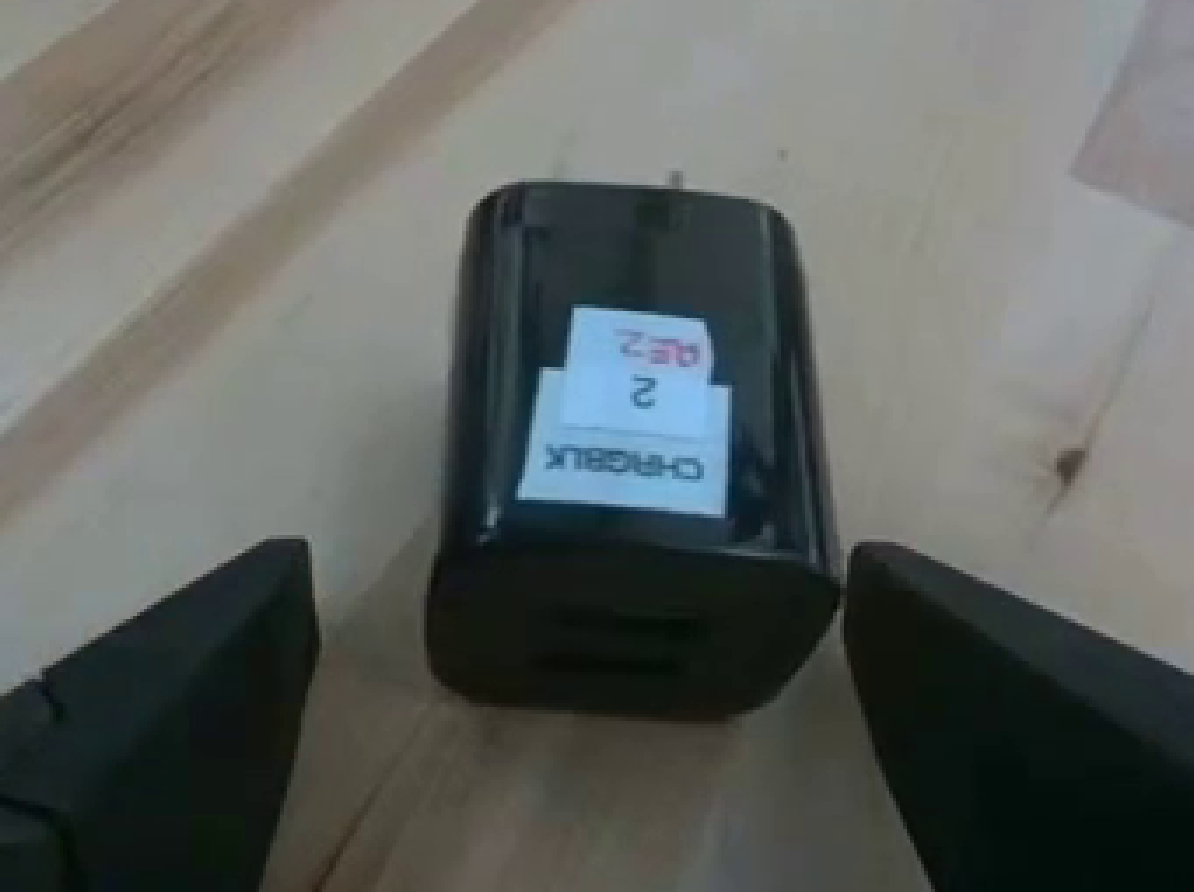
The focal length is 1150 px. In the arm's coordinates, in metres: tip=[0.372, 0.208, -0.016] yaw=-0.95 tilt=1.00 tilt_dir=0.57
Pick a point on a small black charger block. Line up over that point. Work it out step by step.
Small black charger block: pixel (635, 578)
Spot straight below the gripper: (586, 584)
Offset right in the picture ≈ 0.000 m
Offset up in the picture ≈ -0.011 m
Picture right, in the arm's axes = (cos(yaw), sin(yaw)) = (cos(-0.95), sin(-0.95)) = (0.582, -0.813)
Picture up, in the arm's axes = (-sin(yaw), cos(yaw)) = (0.813, 0.582)
Move = offset right × picture right + offset up × picture up = 0.000 × (0.582, -0.813) + (-0.011) × (0.813, 0.582) = (-0.009, -0.006) m
New position = tip + move = (0.372, 0.208) + (-0.009, -0.006) = (0.363, 0.202) m
Length of the move = √((-0.009)² + (-0.006)²) = 0.011 m
Lined up before moving (within 0.02 m)? 0.011 < 0.02, so yes
